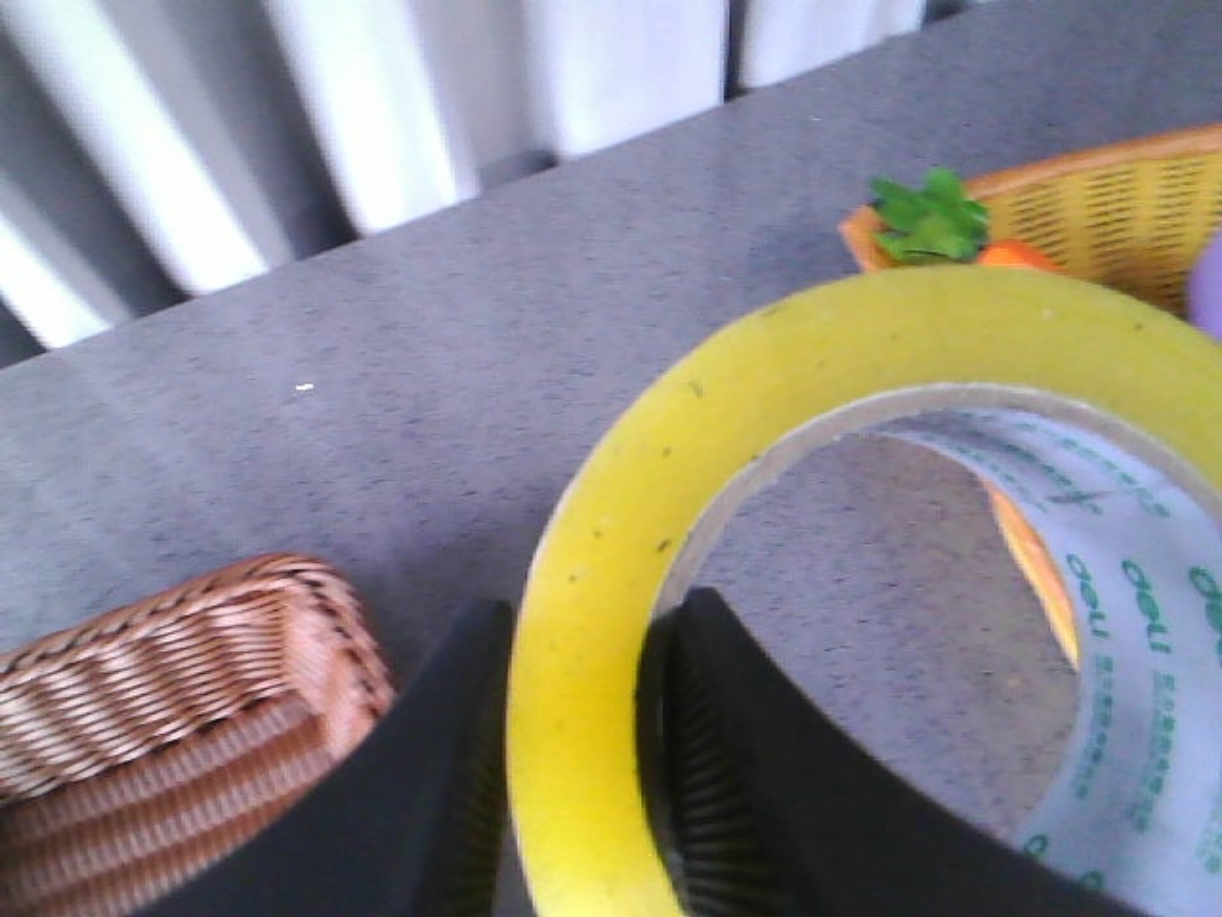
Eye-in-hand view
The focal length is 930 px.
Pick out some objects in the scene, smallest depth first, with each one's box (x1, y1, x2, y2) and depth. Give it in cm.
brown wicker basket: [0, 554, 393, 917], 38.7 cm
orange toy carrot: [871, 168, 1062, 273], 44.1 cm
orange basket: [840, 124, 1222, 661], 48.5 cm

